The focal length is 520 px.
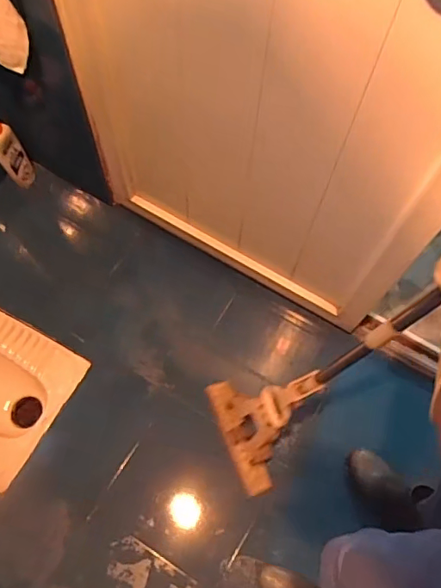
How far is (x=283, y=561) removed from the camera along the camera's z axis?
112.8 centimetres

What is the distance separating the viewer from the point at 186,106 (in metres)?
1.112

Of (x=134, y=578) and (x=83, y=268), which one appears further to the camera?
(x=83, y=268)

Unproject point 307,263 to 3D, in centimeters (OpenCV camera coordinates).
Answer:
(20.5, -6.8, 127.8)

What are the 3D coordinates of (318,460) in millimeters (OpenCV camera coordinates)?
(231, 400, 1233)

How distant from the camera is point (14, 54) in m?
1.036

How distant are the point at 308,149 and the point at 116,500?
900 mm

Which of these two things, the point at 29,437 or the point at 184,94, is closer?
the point at 184,94

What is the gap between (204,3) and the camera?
0.867 meters

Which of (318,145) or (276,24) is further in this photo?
(318,145)

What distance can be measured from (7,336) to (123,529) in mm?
625

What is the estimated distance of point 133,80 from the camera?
3.714ft

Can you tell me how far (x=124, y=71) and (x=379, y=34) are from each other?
53.4cm

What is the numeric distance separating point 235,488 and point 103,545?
13.09 inches

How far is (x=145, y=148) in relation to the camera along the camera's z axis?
127.9cm

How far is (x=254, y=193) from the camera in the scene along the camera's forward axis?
122.2 cm

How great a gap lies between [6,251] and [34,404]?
1.864ft

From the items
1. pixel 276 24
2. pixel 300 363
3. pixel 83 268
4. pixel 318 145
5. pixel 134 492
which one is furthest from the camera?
pixel 83 268

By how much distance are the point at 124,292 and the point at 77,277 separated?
0.256 meters

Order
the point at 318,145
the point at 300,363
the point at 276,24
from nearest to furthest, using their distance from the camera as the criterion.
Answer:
the point at 276,24 < the point at 318,145 < the point at 300,363

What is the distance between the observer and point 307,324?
54.66 inches

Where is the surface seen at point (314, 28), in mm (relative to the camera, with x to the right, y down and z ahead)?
(139, -397, 828)

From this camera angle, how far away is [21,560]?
1.133 m
